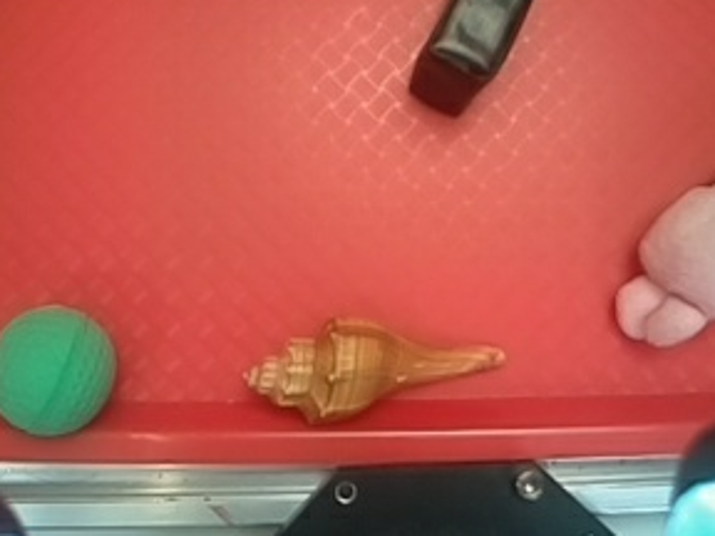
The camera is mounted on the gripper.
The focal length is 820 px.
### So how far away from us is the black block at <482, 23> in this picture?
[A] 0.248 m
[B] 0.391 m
[A] 0.248 m

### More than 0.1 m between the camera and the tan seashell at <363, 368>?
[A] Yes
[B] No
[A] Yes

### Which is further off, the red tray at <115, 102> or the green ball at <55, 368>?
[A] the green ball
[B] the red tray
[B] the red tray

